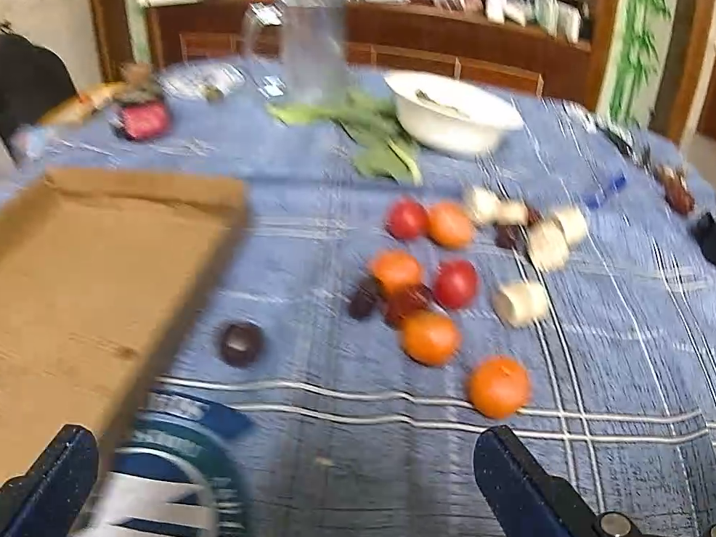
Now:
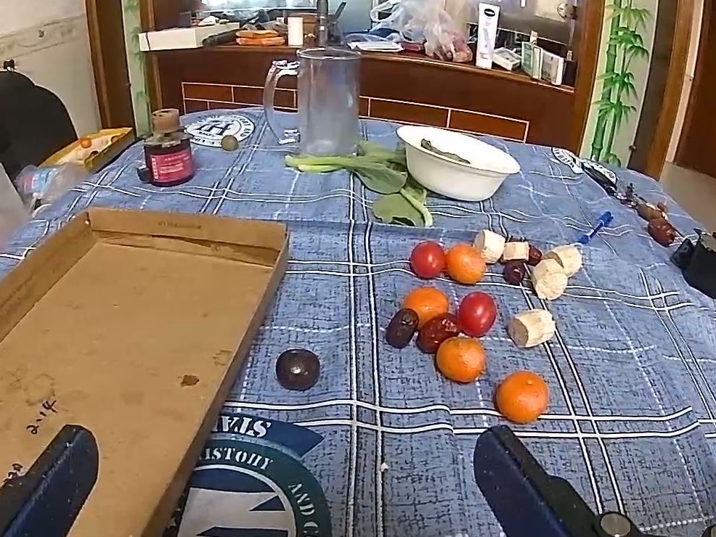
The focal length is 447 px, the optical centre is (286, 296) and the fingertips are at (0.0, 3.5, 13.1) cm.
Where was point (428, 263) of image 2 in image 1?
[407, 224]
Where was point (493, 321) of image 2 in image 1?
[475, 293]
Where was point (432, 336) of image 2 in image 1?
[400, 310]
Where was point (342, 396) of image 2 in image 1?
[288, 378]
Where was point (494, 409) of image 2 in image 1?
[466, 399]
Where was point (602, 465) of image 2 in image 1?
[589, 475]
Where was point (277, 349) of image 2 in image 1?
[225, 319]
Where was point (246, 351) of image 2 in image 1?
[189, 321]
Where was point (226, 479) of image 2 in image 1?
[149, 465]
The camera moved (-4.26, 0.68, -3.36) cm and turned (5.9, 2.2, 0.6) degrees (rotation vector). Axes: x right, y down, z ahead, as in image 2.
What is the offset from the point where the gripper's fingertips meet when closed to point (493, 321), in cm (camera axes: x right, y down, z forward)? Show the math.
Match in image 1: (475, 293)
Lens distortion: too large to triangulate
Depth ≈ 30.2 cm
Right of the camera ≈ 15.1 cm
Down from the camera ≈ 1.8 cm
Offset = (right, down, depth) − fingertips = (15.1, 1.8, 30.2) − (0.0, 3.5, 13.1) = (15.1, -1.7, 17.1) cm
Between the fingers? no
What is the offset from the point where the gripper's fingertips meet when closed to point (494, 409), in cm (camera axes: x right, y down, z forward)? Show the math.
Match in image 1: (466, 399)
Lens distortion: too large to triangulate
Depth ≈ 25.6 cm
Right of the camera ≈ 13.2 cm
Down from the camera ≈ 7.2 cm
Offset = (right, down, depth) − fingertips = (13.2, 7.2, 25.6) − (0.0, 3.5, 13.1) = (13.2, 3.7, 12.5) cm
Between the fingers? no
